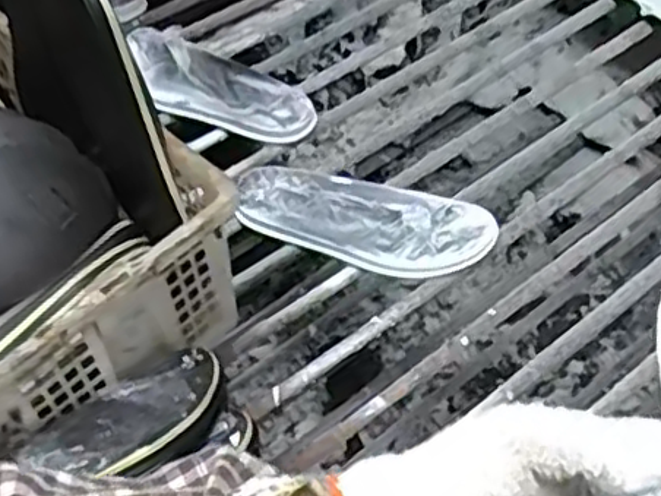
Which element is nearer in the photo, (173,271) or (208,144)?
(173,271)

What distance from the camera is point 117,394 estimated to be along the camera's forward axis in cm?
66.0

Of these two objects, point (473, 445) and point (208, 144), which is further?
point (208, 144)

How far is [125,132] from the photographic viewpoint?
2.382ft

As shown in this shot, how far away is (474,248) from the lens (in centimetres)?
85.0

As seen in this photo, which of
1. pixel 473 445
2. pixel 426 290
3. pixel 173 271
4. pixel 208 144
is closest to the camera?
pixel 473 445

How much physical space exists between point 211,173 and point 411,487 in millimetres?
369

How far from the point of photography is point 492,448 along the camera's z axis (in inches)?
13.50

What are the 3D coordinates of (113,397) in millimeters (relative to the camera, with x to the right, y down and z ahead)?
(-161, 111, 659)

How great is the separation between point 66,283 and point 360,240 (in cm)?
30.0

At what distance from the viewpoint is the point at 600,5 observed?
3.729 ft

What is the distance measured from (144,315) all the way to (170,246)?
0.261ft

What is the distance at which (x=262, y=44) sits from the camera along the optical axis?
1.147 metres

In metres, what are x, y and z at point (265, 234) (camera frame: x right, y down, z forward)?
(-0.066, -0.014, 0.890)

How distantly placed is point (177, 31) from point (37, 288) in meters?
0.501

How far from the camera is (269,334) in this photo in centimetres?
83.9

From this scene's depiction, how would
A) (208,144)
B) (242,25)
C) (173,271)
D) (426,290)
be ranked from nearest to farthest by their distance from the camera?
(173,271) < (426,290) < (208,144) < (242,25)

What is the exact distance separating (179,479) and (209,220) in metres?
0.273

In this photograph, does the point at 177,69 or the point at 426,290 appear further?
the point at 177,69

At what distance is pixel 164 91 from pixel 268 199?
22.6cm

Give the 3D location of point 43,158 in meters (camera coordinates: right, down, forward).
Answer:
(-0.220, -0.069, 0.678)

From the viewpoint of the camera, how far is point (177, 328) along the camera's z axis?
2.307 ft

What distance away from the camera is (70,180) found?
0.679m
